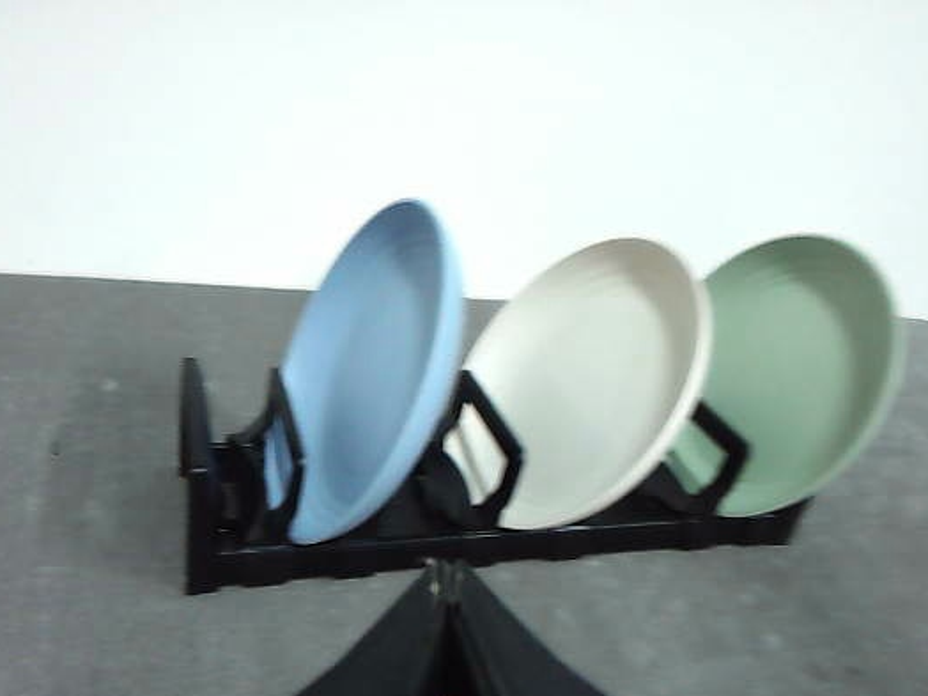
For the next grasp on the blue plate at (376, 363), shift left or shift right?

left

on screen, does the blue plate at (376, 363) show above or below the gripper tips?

above

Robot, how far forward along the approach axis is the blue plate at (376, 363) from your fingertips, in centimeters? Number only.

34.3

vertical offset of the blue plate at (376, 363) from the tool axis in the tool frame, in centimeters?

6.0 down

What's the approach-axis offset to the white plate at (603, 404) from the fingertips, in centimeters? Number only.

36.2

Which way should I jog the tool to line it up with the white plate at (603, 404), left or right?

right

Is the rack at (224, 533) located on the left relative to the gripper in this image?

yes

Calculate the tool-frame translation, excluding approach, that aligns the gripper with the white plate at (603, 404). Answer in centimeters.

9.8 to the right, 9.2 down

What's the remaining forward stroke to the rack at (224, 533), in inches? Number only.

10.9

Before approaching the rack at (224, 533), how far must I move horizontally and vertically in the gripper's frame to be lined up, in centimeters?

12.2 to the left, 13.8 down

